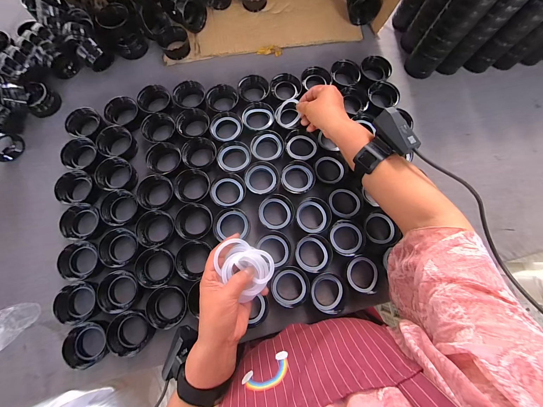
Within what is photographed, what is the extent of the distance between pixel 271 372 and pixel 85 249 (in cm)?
39.3

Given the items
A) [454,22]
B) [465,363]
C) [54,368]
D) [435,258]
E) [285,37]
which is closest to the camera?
[465,363]

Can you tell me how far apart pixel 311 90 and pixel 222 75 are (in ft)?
0.72

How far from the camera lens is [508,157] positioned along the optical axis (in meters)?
0.50

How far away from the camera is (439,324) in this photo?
24.6 centimetres

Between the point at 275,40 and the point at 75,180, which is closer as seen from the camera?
the point at 75,180

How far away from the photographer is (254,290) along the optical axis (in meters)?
0.31

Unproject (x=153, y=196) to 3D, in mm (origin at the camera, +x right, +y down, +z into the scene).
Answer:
(-231, -13, 454)

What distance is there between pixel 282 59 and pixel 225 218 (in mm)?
402

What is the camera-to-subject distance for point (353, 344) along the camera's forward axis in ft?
0.97

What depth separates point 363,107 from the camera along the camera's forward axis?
50.9 cm

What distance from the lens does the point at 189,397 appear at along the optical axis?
0.960 ft

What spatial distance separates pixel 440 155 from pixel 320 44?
384 mm

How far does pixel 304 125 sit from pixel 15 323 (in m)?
0.60

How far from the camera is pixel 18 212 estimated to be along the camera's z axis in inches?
17.40

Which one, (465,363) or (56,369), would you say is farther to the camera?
(56,369)

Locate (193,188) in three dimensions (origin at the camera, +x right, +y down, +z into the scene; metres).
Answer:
(-0.155, -0.030, 0.458)

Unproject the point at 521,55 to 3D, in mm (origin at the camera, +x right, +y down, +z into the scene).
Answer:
(583, -344, 539)

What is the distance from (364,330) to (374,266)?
5.23 inches

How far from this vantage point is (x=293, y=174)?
0.48 metres

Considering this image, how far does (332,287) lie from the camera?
16.89 inches

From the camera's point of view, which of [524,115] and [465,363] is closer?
[465,363]

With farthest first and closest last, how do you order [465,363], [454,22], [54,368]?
[454,22]
[54,368]
[465,363]
